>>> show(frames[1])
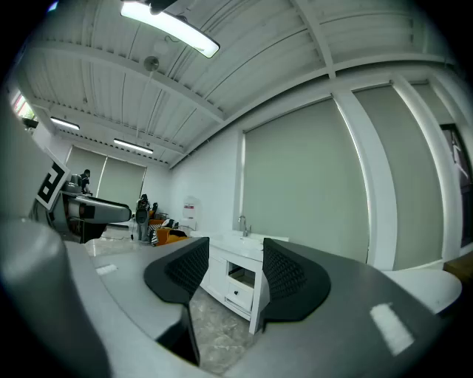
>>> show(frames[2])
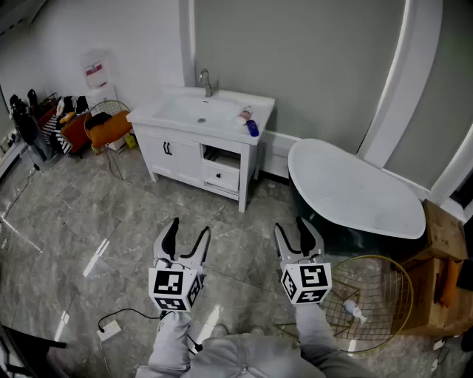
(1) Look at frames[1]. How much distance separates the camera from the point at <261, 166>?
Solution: 1.57 meters.
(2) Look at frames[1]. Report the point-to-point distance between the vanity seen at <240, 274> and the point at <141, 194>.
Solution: 4.58 meters.
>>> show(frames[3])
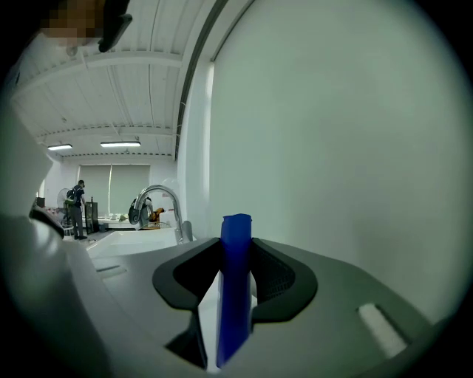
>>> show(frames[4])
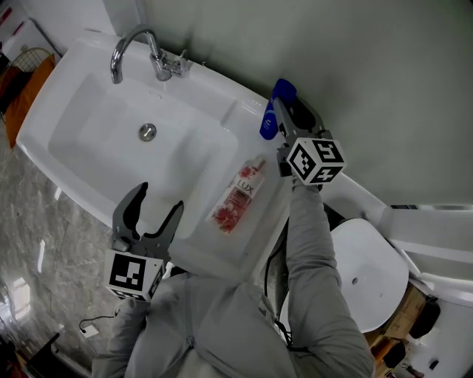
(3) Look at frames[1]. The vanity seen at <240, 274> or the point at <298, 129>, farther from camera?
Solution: The point at <298, 129>.
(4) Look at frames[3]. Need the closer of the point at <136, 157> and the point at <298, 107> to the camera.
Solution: The point at <298, 107>.
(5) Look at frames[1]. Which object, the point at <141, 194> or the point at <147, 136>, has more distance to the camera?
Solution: The point at <141, 194>.
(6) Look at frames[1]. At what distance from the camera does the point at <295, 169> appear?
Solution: 1.23 meters.
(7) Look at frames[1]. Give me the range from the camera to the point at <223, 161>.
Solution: 1.96 meters.
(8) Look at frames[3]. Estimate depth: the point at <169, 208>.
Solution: 1.43 meters.
